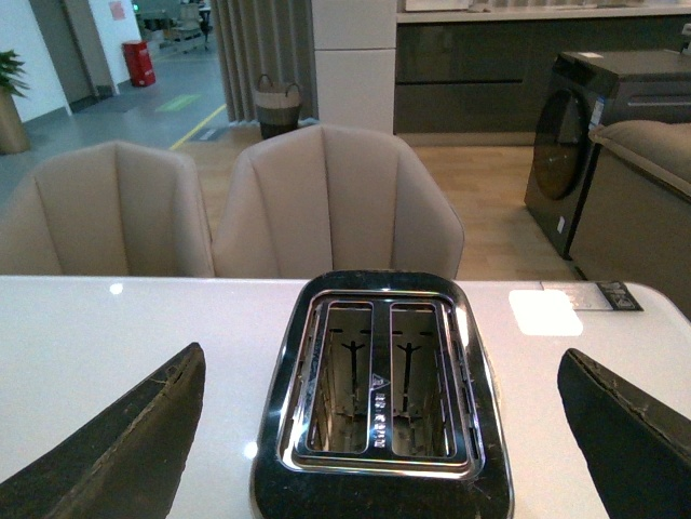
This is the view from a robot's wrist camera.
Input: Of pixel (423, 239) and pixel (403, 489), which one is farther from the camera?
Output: pixel (423, 239)
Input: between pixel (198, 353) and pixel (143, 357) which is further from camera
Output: pixel (143, 357)
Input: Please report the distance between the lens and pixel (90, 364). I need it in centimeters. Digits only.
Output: 58.8
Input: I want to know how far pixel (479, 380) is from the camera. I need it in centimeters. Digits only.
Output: 30.0
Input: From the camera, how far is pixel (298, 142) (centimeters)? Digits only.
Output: 87.9
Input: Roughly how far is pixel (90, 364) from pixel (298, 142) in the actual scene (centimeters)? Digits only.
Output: 54.9
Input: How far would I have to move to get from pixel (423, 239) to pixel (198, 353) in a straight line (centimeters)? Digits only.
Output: 82.3
